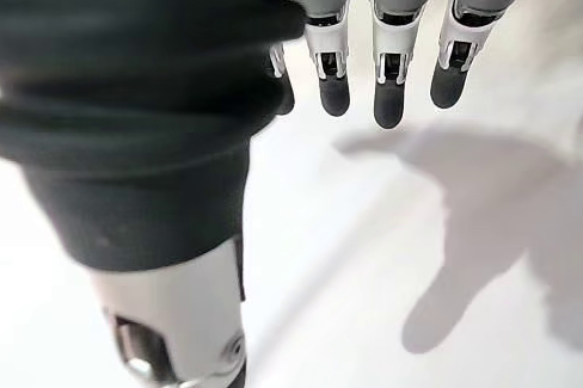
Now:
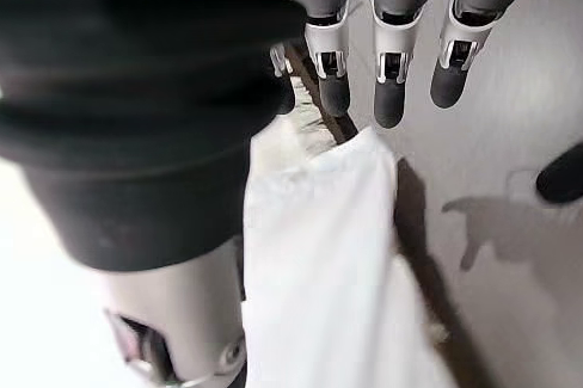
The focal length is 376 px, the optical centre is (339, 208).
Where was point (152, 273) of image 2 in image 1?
on the gripper
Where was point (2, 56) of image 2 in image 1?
on the gripper
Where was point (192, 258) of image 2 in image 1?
on the gripper
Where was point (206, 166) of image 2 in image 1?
on the gripper
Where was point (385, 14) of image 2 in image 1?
on the gripper
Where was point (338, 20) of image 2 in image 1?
on the gripper
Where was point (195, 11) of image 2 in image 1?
on the gripper
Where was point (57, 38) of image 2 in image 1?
on the gripper
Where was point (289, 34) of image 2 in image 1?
on the gripper
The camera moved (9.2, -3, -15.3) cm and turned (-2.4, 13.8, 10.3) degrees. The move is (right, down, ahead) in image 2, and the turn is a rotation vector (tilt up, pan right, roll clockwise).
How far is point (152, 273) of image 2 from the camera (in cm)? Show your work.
Match in image 1: it moves with the camera, so can't triangulate
Estimated depth ≈ 6.5 cm
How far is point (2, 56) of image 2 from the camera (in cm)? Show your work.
Match in image 1: it moves with the camera, so can't triangulate
Estimated depth ≈ 4.3 cm
